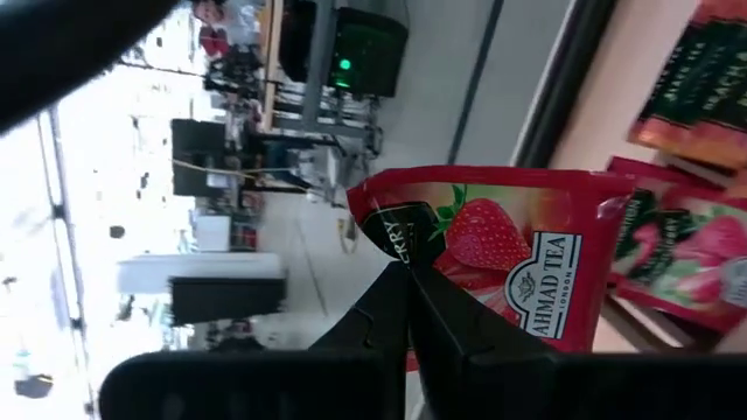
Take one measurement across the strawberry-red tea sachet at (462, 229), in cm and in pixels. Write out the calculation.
Physical size ≈ 6.8 cm
Edges: (349, 200), (607, 267)
Size in the image = sqrt((607 - 349)^2 + (267 - 200)^2) = 267 px
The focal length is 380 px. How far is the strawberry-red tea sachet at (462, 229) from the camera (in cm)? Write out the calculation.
Distance = focal length * physical size / size in the image = 380 * 6.8 / 267 = 9.7 cm
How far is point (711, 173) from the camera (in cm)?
17.0
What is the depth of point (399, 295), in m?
0.082
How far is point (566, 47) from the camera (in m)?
0.281
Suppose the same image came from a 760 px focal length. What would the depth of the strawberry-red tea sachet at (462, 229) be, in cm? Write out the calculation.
Distance = focal length * physical size / size in the image = 760 * 6.8 / 267 = 19.4 cm
